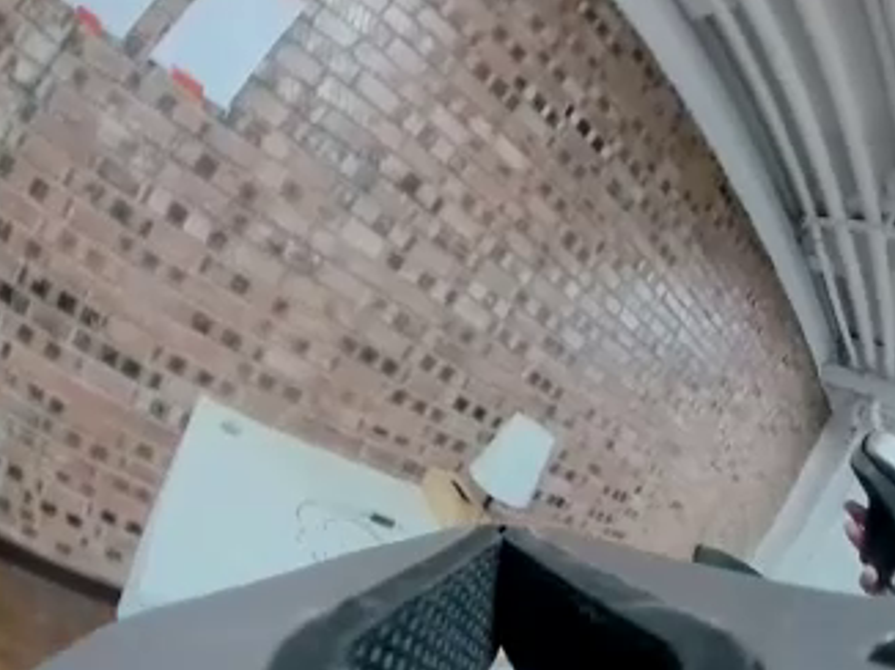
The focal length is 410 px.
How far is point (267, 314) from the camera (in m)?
0.920
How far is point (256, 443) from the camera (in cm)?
87.0
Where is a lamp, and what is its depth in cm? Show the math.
Position in the image: (512, 468)
Endpoints: (490, 496), (542, 429)
Apparent size = sqrt((542 - 490)**2 + (496 - 429)**2) = 85 px
Real size ~ 19.6 cm
Depth = focal length * real size / apparent size = 410 * 19.6 / 85 = 94.5 cm
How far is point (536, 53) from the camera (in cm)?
106.4
